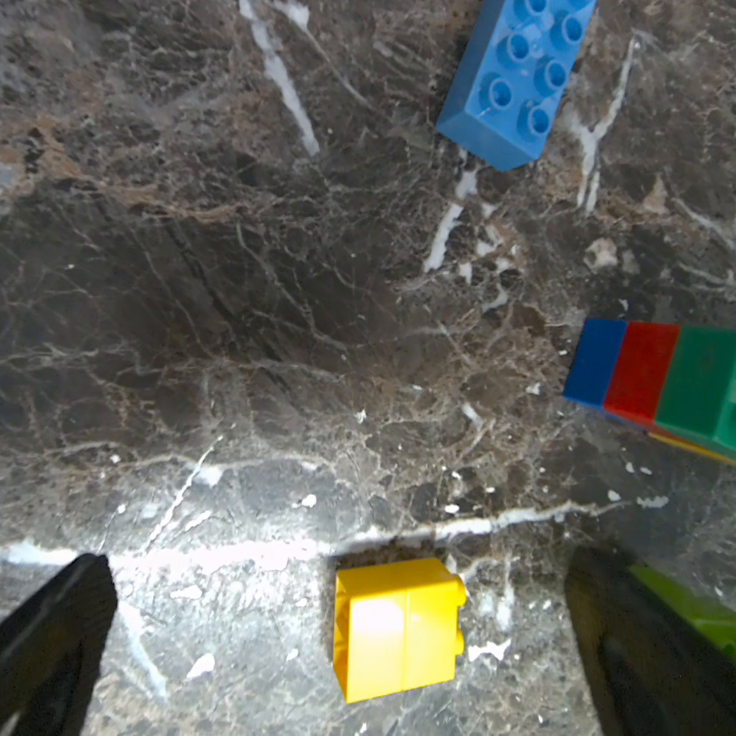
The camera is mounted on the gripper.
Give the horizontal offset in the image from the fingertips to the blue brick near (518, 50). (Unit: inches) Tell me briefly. Best guess: 2.4 inches right.
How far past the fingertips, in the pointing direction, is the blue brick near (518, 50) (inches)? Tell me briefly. Close to 4.3 inches.
